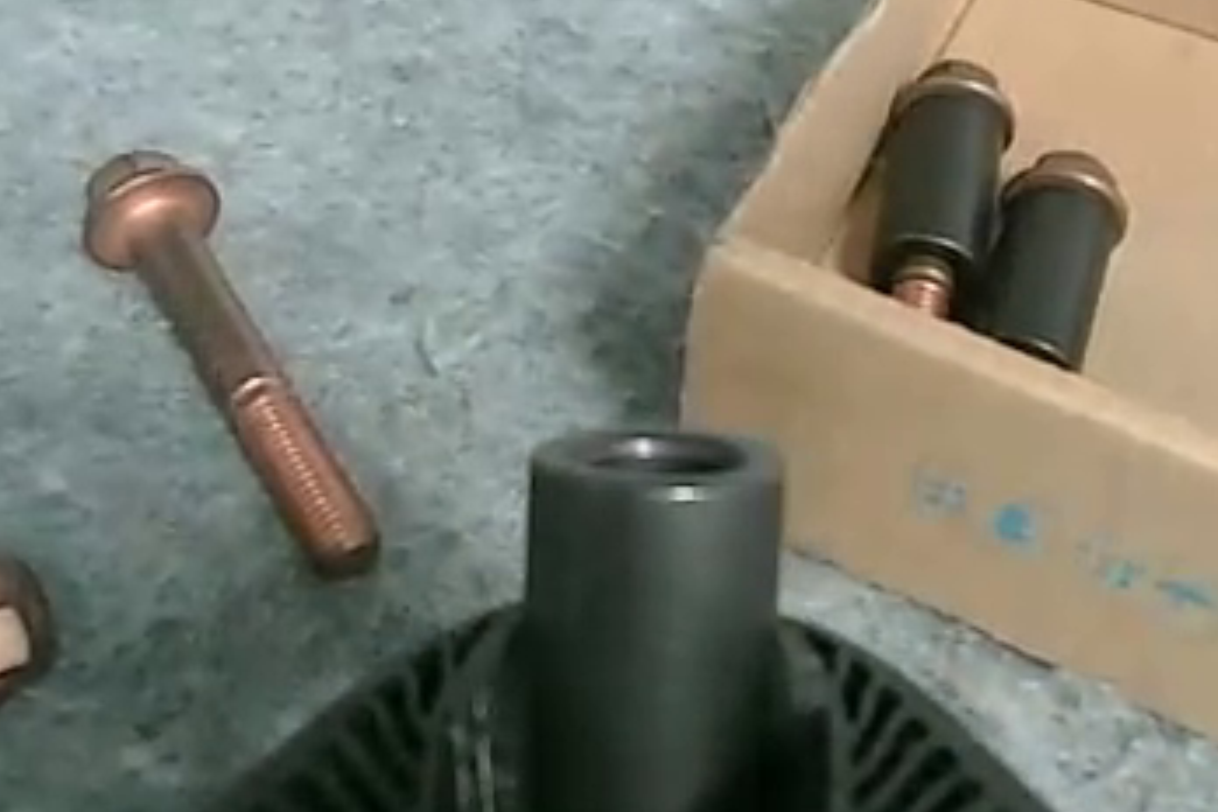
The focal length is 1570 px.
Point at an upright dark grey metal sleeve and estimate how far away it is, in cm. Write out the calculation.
Pixel: (649, 561)
Edges: (516, 698), (782, 698)
Span in pixels = 782 - 516 = 266 px
Real span ≈ 2.0 cm
Distance from the camera = focal length * real span / span in pixels = 1570 * 2.0 / 266 = 11.8 cm
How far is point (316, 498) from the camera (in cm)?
20.9
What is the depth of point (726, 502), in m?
0.12
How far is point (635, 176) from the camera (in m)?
0.27
